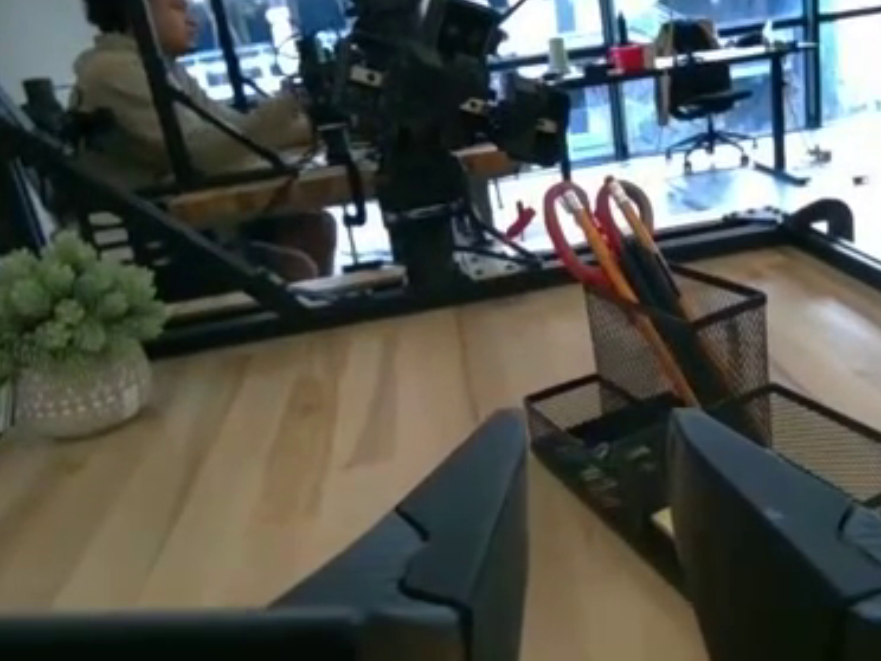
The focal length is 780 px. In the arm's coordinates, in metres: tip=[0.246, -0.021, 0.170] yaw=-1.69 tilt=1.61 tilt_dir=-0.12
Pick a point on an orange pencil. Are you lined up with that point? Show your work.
Orange pencil: pixel (657, 344)
Spot straight below the gripper: below the image
Gap right in the image ~ 0.039 m
Gap up in the image ~ 0.310 m
Image right, in the arm's axes = (cos(yaw), sin(yaw)) = (cos(-1.69), sin(-1.69)) = (-0.119, -0.993)
Image up, in the arm's axes = (-sin(yaw), cos(yaw)) = (0.993, -0.119)
Move = gap right * image right + gap up * image up = 0.039 * (-0.119, -0.993) + 0.310 * (0.993, -0.119) = (0.303, -0.076) m
Goal = tip + move = (0.246, -0.021) + (0.303, -0.076) = (0.549, -0.097) m
Length of the move = sqrt(0.303**2 + (-0.076)**2) = 0.312 m
Lined up (within 0.02 m)? 0.312 >= 0.02, so no
